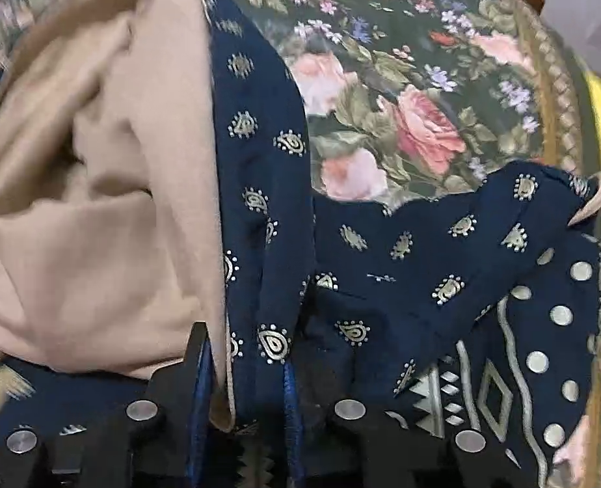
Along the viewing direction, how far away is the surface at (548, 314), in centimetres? I'd say 12.5 cm.
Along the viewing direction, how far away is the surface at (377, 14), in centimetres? I'd say 26.9 cm.
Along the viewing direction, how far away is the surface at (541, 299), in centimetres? I'd say 12.9 cm.
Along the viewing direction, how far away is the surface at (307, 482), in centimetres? I'd say 6.6 cm.
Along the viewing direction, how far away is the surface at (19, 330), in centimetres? I'd say 12.1 cm.
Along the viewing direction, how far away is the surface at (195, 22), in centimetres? I'd say 15.4 cm.
